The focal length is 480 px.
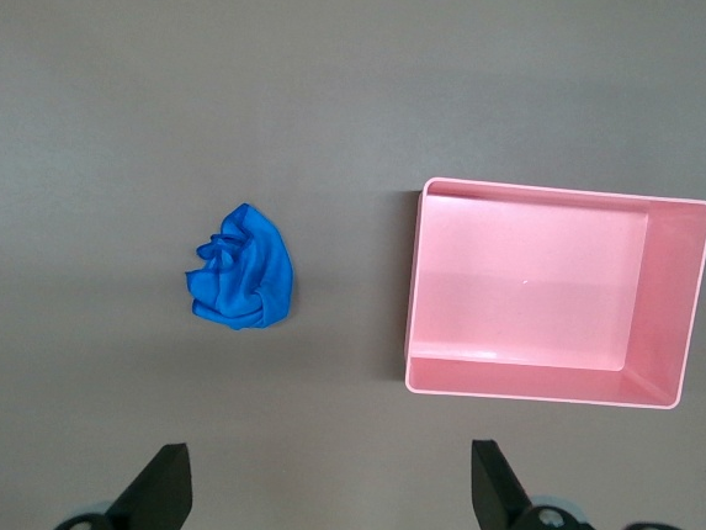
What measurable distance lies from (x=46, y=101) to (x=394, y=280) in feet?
1.614

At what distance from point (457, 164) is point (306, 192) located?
0.197 m

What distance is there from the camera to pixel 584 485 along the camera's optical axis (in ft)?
2.174

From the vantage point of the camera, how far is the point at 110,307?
63.4 cm

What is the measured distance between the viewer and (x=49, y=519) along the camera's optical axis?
26.47 inches

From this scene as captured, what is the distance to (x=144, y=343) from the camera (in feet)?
2.101

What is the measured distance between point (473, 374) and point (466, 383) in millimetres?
31

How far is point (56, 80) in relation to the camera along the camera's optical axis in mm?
598

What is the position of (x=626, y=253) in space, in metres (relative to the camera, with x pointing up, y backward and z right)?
(0.015, -0.620, 0.362)

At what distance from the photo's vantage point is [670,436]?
0.653m

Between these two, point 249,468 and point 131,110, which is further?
point 249,468

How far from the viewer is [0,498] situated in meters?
0.668

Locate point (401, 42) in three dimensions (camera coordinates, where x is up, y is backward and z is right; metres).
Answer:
(0.274, -0.590, 0.059)

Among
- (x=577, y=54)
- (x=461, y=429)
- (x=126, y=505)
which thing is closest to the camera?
(x=126, y=505)

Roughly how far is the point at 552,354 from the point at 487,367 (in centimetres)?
9.6

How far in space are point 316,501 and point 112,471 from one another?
28.8 cm

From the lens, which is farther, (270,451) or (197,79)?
(270,451)

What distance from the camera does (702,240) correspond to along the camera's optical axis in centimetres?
52.9

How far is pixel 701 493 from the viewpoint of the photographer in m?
0.664

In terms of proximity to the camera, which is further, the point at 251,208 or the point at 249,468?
the point at 249,468

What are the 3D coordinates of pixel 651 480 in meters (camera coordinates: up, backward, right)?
(-0.309, -0.661, 0.428)

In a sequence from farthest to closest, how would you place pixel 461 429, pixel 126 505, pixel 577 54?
pixel 461 429
pixel 577 54
pixel 126 505

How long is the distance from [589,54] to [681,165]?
188 millimetres
